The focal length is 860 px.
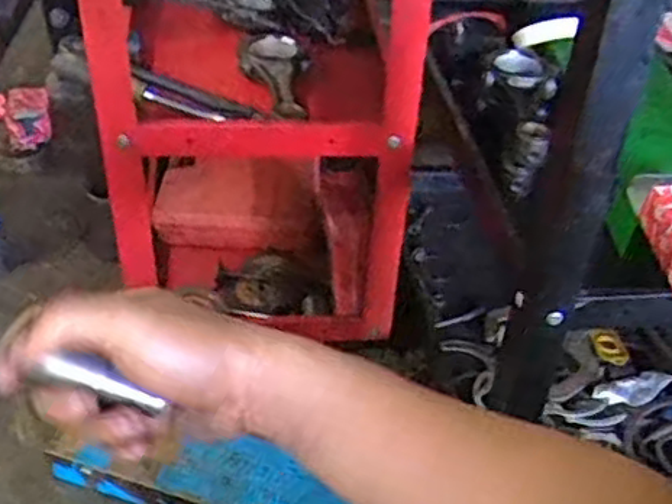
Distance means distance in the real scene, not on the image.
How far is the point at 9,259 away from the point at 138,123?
0.435 metres

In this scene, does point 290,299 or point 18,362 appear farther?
point 290,299

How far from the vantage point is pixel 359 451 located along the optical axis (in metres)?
0.400

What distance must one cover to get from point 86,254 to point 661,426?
845 millimetres

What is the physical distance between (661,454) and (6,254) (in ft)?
3.052

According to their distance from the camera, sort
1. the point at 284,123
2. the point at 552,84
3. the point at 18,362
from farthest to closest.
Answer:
the point at 552,84 > the point at 284,123 > the point at 18,362

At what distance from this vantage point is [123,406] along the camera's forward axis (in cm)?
41.6

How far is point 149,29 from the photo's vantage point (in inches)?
43.10

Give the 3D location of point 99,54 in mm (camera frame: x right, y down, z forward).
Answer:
(-236, -197, 862)

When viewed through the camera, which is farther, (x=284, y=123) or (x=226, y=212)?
(x=226, y=212)

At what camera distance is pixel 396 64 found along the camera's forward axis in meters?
1.049

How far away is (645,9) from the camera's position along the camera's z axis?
0.587m

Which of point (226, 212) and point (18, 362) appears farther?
point (226, 212)

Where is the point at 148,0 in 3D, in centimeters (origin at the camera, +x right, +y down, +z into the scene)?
(-23.6, -31.6, 108.6)

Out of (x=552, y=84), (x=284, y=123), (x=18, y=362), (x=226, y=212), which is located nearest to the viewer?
(x=18, y=362)

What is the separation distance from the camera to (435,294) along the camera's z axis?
1244mm

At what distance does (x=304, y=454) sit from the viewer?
0.411 meters

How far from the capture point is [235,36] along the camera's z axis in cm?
114.3

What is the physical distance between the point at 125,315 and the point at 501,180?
2.059 ft

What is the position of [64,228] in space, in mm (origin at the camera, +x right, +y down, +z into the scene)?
(-410, -36, 1307)

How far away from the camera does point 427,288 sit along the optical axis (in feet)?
4.123

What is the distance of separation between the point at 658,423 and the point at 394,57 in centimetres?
56.8

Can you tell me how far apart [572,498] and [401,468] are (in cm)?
7.9
